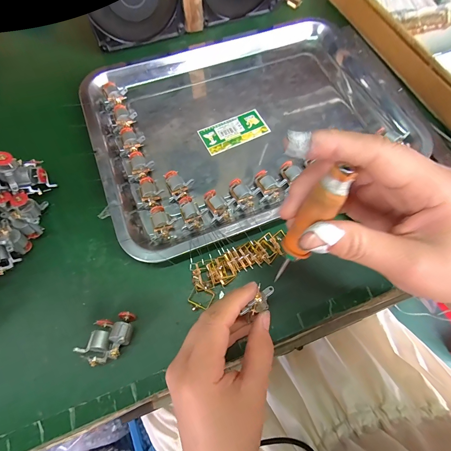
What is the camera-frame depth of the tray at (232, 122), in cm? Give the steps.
Edge pixels: (113, 229), (421, 115)
True span across the line of sight ≈ 39.6 cm
Span in pixels = sqrt((421 - 113)^2 + (229 - 115)^2) = 328 px
Focal length ≈ 270 px
Distance from the camera = focal length * true span / span in pixels = 270 * 39.6 / 328 = 32.6 cm
